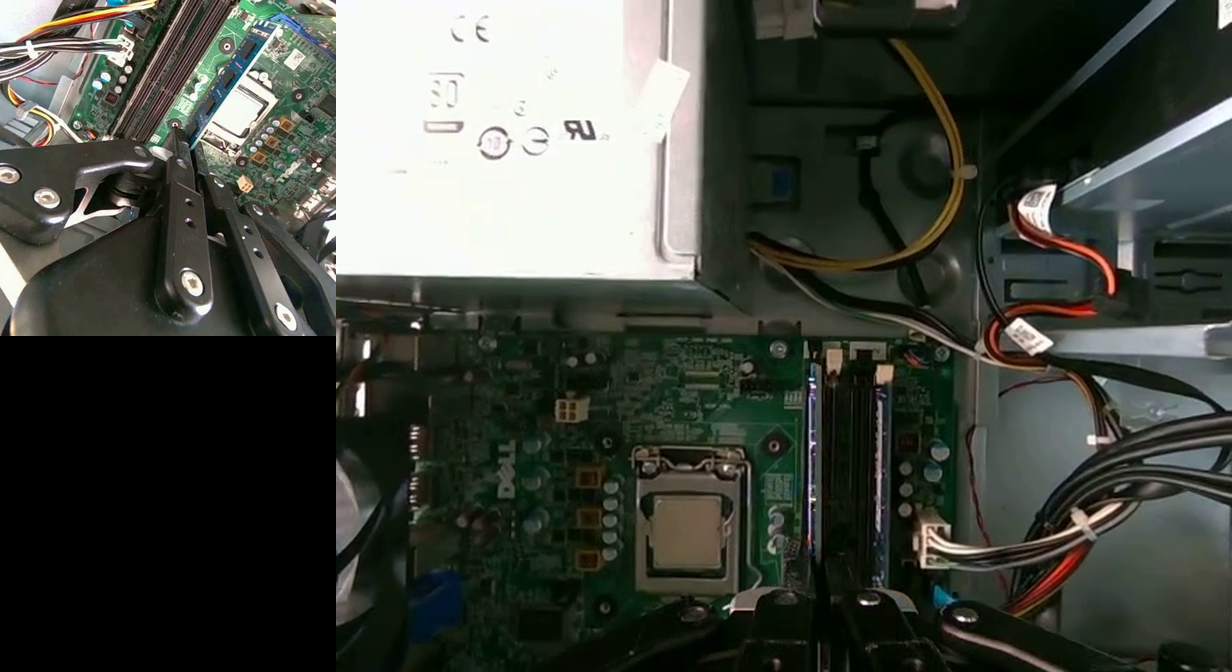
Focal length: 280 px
- What's farther from the viewpoint: pixel [240, 85] or pixel [319, 276]?
- pixel [240, 85]
- Give the depth of the green motherboard seen at [303, 133] relative to the camera. Roughly is fine. Say it as you would aloud.
- ten inches
- Pixel [192, 176] vs pixel [102, 259]: is the first one nearer the camera?
- no
- Work out how far pixel [189, 296] is from the green motherboard seen at [303, 133]. Roughly is fine. Say it as you would aloud.
- nine inches
- Estimate the true distance between pixel [328, 225] and pixel [319, 276]. Roughly is fine. Say it as you would aloud.
- six inches
- Which object, pixel [189, 296] or pixel [328, 225], has more distance to the camera?
- pixel [328, 225]
- Checking: how far is pixel [61, 108] from my camera right now? Roughly is fine. Say it as you would aloud.
- nine inches
